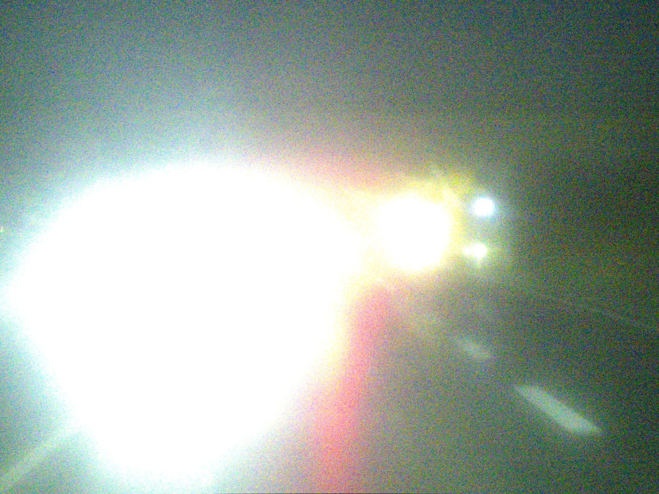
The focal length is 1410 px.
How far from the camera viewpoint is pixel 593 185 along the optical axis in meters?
56.6

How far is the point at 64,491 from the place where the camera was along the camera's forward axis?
331 inches

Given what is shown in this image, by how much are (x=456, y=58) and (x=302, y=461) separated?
48.8 metres

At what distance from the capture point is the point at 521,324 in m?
57.1

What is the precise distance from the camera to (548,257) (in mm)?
56967

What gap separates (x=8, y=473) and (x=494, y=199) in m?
49.6

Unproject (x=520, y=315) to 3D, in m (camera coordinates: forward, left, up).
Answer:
(56.98, -7.71, -2.74)

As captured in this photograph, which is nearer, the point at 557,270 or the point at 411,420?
the point at 411,420

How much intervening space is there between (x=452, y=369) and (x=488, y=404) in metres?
2.01

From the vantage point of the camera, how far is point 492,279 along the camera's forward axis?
188 ft

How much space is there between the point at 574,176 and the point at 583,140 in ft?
9.97

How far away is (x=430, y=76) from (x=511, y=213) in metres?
6.40

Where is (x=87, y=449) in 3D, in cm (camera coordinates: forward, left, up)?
(961, 165, -137)

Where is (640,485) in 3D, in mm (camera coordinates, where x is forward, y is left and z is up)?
(8339, -1836, -1397)

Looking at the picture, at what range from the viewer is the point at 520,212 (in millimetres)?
57084

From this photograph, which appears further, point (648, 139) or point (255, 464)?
point (648, 139)

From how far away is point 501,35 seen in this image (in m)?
56.6

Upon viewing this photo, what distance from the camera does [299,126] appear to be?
62738mm

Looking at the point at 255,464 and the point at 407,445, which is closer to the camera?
the point at 255,464

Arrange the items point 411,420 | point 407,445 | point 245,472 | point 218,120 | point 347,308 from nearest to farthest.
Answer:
point 245,472 < point 407,445 < point 411,420 < point 347,308 < point 218,120

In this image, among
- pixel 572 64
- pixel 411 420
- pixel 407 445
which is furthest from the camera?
pixel 572 64

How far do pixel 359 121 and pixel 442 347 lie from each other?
1055cm

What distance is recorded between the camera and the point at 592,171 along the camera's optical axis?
186 feet
